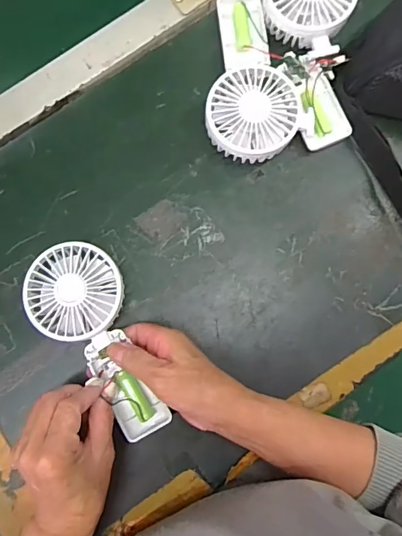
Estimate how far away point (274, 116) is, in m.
0.410
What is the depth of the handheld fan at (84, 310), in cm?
39.7
